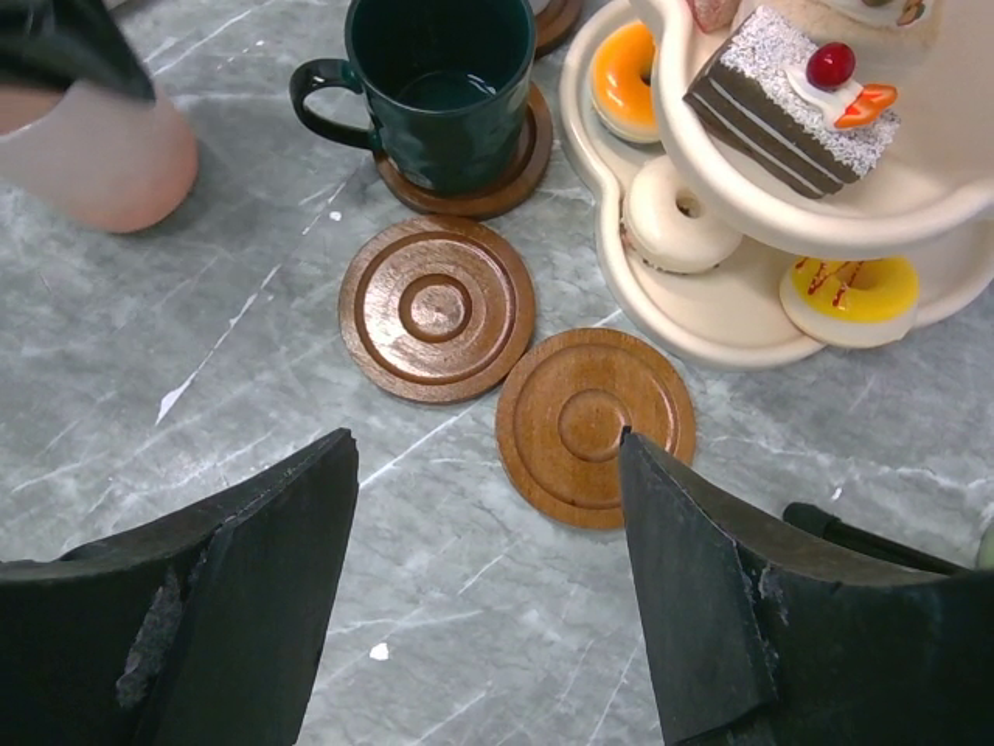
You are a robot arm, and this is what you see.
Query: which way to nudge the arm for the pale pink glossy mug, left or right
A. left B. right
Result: A
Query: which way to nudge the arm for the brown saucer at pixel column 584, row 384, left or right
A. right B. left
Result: A
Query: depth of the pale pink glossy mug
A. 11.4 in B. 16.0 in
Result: A
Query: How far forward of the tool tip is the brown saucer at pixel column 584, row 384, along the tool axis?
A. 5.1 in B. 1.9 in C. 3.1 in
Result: A
